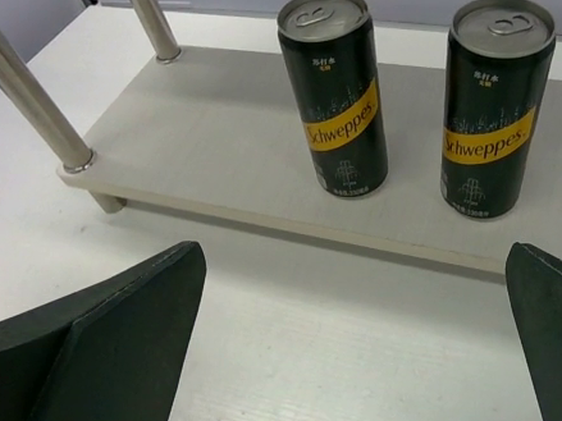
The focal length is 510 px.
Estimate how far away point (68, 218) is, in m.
0.498
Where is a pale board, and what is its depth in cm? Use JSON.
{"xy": [201, 136], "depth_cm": 45.3}
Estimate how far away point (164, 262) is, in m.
0.123
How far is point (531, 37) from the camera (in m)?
0.258
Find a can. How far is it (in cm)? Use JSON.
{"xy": [501, 36], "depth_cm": 26.1}
